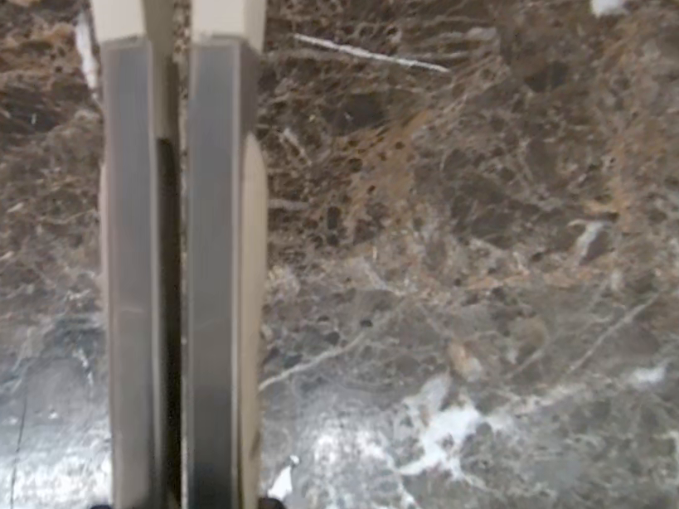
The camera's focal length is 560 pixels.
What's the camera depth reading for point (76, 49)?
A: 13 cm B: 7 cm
A
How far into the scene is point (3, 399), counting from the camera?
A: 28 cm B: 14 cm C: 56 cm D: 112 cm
B
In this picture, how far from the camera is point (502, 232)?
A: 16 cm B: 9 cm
A
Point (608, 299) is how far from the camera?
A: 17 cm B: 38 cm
A
